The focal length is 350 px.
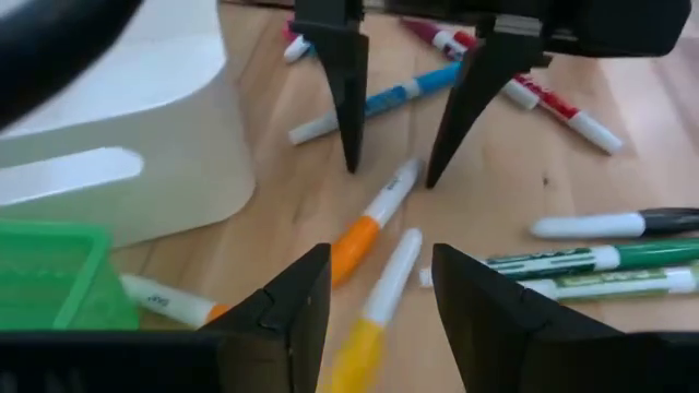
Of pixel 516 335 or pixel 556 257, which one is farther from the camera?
pixel 556 257

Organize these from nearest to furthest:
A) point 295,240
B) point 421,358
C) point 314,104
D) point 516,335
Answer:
point 516,335 → point 421,358 → point 295,240 → point 314,104

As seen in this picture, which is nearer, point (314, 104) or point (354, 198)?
point (354, 198)

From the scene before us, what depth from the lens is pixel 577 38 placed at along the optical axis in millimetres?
130

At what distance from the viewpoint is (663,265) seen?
159mm

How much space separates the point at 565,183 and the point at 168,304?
0.677 ft

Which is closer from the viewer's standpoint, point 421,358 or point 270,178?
point 421,358

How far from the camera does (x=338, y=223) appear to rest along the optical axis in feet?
0.596

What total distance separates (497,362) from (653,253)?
5.44 inches

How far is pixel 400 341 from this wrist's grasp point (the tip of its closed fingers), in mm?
57

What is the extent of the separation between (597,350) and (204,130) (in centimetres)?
13.6

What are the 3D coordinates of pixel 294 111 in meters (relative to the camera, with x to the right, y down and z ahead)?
(-0.037, -0.057, 0.230)

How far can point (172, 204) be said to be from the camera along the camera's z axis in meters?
0.159

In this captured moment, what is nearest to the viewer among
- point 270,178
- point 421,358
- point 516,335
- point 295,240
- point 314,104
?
point 516,335

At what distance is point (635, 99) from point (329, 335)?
9.70 inches

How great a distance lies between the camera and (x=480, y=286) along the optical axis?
0.076 metres

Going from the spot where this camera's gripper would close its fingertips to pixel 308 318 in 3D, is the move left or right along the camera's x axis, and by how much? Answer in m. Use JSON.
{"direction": "left", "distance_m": 0.019}

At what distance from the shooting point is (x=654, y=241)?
0.164m

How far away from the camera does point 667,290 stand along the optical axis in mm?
156

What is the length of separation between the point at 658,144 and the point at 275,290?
246 mm

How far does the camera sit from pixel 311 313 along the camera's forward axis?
77 mm

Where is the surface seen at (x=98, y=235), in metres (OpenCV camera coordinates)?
(-0.085, 0.012, 0.117)

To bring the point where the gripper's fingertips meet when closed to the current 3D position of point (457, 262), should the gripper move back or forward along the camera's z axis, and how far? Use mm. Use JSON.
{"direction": "back", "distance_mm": 19}

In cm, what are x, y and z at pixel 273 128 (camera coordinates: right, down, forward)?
(-4.9, -4.5, 22.2)

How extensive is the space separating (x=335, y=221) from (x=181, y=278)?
7.8 centimetres

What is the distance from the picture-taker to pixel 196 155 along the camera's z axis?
143 mm

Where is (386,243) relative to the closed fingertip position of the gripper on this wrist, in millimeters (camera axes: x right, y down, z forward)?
(7, 3, 65)
